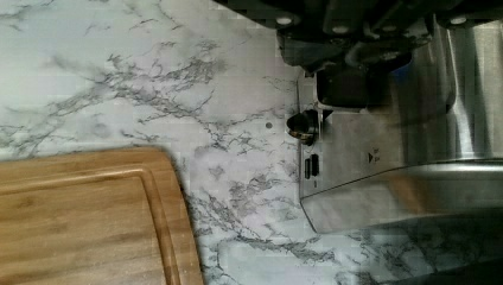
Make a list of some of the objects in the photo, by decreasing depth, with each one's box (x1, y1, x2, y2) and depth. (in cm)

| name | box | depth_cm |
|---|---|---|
| wooden cutting board | [0, 147, 203, 285] | 27.6 |
| stainless steel appliance | [288, 21, 503, 233] | 16.9 |

